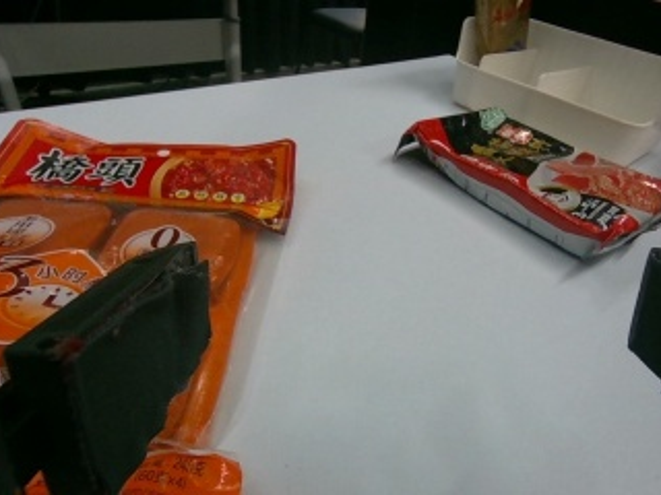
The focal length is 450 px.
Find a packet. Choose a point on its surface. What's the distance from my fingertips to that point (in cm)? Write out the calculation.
Where the fingertips would meet: pixel (417, 273), depth ≈ 11.2 cm
Packet: pixel (587, 201), depth ≈ 30.5 cm
Forward = object depth - fingertip depth = 30.5 - 11.2 = 19.3 cm
Right of the fingertips ≈ 13.5 cm
Down from the fingertips ≈ -3.8 cm
Straight-line distance = √(forward² + right² + down²) = √(19.3² + 13.5² + (-3.8)²) = 23.9 cm
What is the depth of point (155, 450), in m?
0.15
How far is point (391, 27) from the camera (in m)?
1.47
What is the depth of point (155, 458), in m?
0.14
